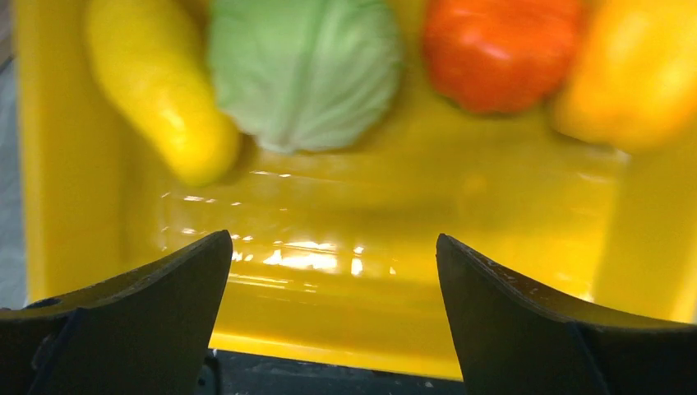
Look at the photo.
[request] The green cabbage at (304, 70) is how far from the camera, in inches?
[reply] 6.1
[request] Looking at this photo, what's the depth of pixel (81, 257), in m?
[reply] 0.220
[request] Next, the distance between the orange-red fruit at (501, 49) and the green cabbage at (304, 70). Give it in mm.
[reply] 93
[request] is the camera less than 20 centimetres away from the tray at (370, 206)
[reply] nope
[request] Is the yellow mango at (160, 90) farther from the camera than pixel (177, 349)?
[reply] yep
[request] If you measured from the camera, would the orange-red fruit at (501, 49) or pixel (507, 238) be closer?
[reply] orange-red fruit at (501, 49)
